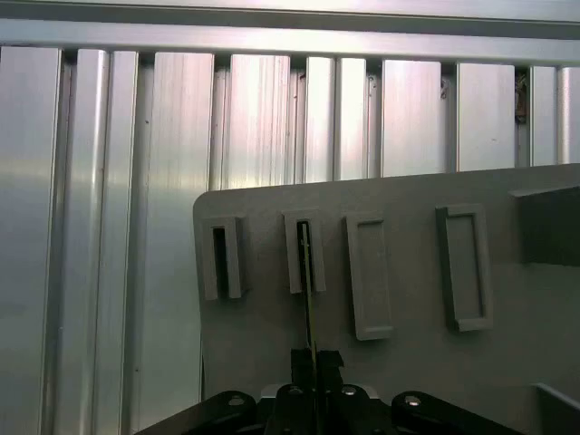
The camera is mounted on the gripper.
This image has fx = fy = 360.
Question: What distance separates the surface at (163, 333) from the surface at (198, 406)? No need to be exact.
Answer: 3 inches

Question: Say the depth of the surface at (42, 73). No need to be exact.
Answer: 7 inches

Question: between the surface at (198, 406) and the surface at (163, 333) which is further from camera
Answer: The surface at (163, 333)

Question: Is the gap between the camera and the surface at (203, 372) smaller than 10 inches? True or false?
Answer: True

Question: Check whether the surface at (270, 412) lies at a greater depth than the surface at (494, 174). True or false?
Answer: False

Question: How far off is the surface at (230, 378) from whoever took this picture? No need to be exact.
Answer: 7 inches

